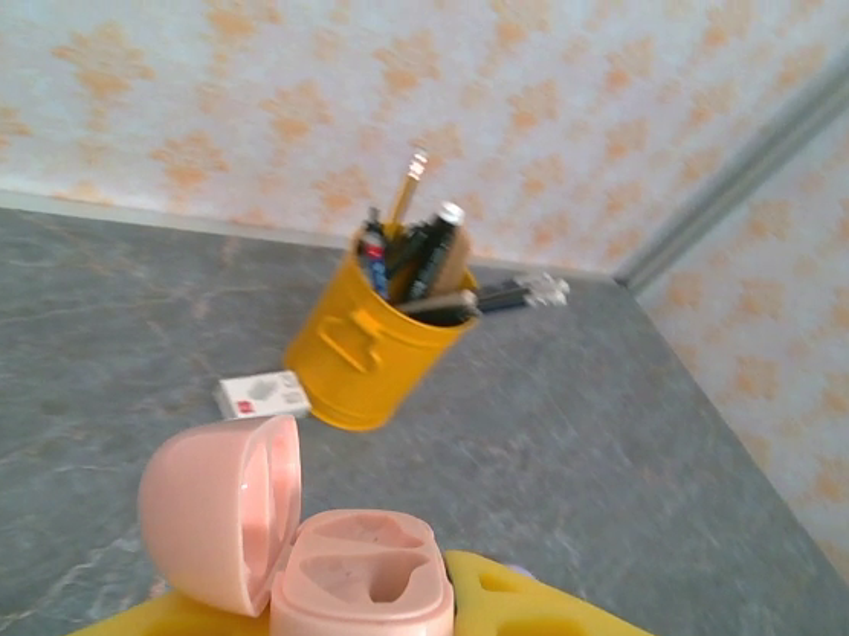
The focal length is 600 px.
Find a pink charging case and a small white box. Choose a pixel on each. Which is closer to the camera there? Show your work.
Pink charging case: pixel (355, 583), depth: about 7.1 cm
Small white box: pixel (263, 395), depth: about 39.1 cm
Depths: 7.1 < 39.1
Answer: pink charging case
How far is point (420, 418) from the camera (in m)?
0.466
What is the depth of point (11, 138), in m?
0.413
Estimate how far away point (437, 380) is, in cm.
50.3
